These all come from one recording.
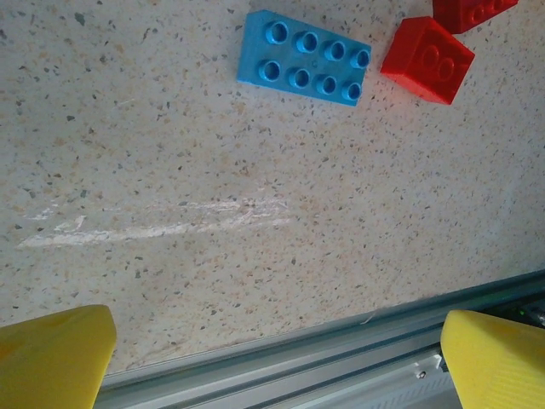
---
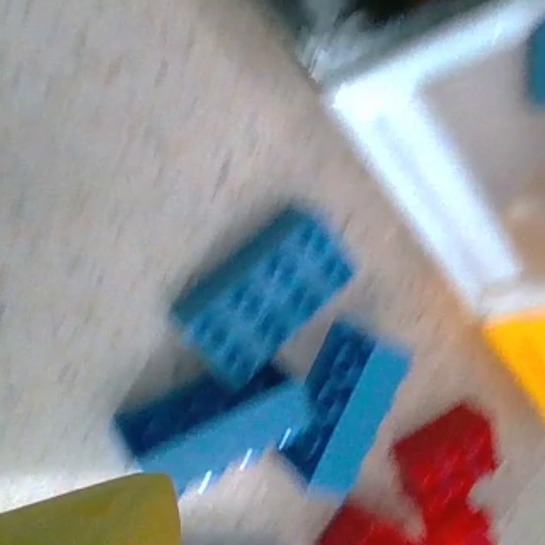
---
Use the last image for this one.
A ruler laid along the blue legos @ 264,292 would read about 2.5 inches.
